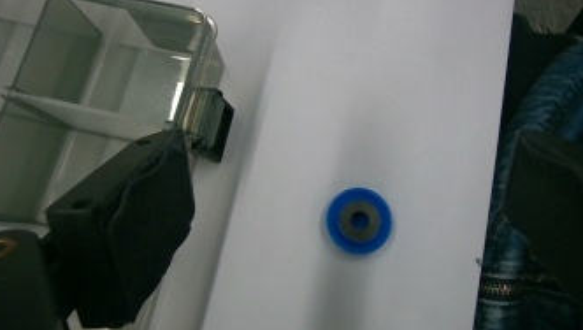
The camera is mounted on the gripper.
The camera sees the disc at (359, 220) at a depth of 6.6in.
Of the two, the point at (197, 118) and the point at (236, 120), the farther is the point at (236, 120).
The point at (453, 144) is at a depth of 7.0in.
